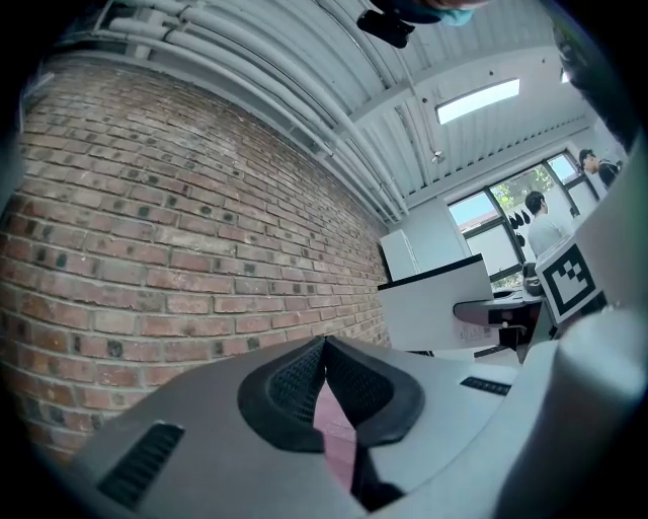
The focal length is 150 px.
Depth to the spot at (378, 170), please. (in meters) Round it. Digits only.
1.50
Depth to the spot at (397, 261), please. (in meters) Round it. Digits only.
1.53
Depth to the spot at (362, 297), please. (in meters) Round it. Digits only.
1.02
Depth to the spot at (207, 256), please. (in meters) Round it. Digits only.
0.38
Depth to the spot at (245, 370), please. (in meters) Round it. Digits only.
0.06
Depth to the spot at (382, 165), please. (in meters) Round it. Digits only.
1.43
